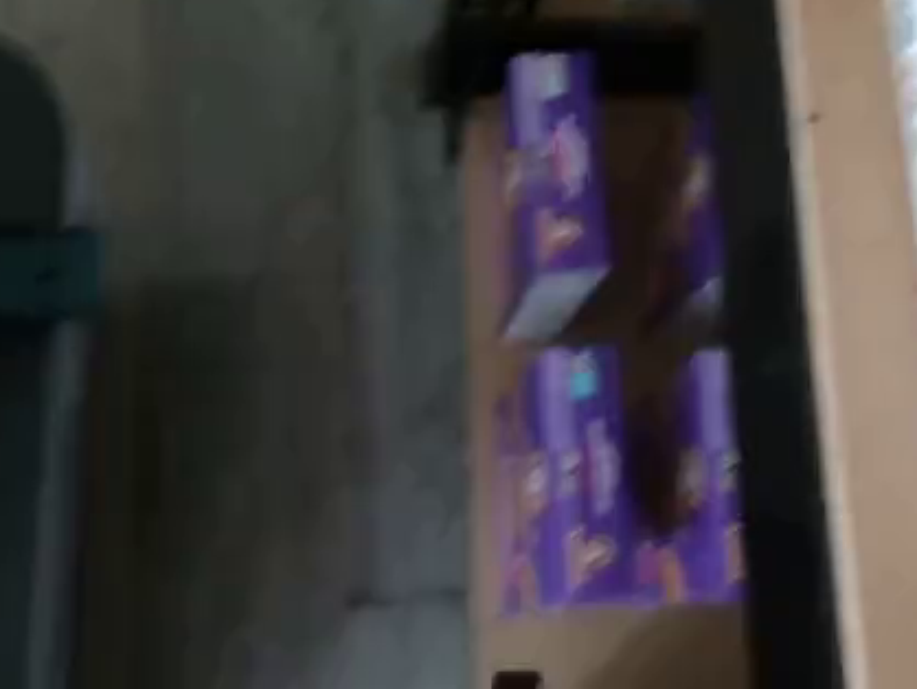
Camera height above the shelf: 11.4 inches
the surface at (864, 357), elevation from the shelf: 0.0 inches
